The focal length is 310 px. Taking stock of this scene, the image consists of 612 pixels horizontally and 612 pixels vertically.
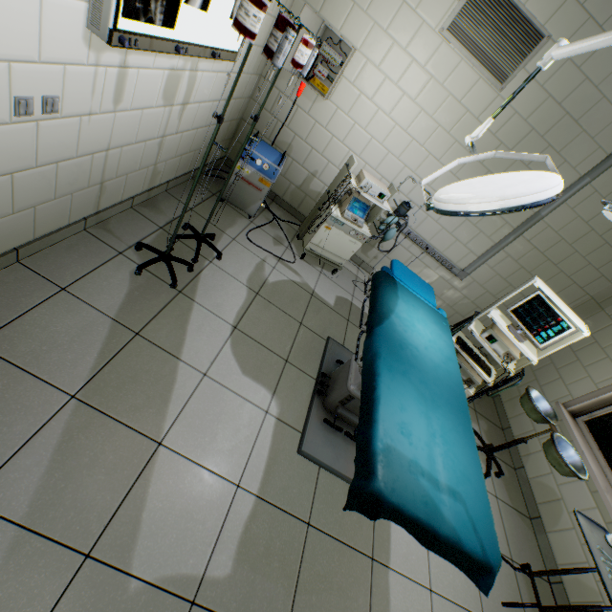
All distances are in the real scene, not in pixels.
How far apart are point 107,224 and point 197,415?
64.6 inches

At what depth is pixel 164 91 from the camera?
2084 mm

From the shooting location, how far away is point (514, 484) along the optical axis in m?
3.29

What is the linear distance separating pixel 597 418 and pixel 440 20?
4.24 meters

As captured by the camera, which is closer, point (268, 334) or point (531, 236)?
point (268, 334)

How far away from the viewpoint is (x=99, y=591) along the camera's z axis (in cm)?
123

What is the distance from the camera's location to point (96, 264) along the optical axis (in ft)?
6.89

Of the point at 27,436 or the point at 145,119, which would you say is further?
the point at 145,119

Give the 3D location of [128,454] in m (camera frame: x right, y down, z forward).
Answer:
(-0.90, 0.76, 1.56)

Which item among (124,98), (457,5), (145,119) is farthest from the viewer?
(457,5)

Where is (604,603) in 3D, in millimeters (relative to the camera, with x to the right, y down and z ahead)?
(2310, 2302, 2365)

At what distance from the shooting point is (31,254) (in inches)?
74.2

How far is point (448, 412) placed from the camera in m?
1.78

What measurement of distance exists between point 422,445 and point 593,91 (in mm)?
3678

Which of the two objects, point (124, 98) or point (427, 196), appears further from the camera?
point (427, 196)

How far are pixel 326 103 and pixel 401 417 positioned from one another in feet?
11.1

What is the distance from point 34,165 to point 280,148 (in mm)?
2748

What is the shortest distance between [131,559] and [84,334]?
1.17 metres

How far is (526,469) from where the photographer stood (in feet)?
11.1

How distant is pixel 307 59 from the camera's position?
1.76 m

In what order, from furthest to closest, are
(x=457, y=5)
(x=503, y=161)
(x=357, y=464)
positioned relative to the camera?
(x=503, y=161), (x=457, y=5), (x=357, y=464)

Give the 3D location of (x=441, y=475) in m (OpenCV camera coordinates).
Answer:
(0.63, 0.79, 1.43)

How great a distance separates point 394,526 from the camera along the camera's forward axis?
2.16 metres
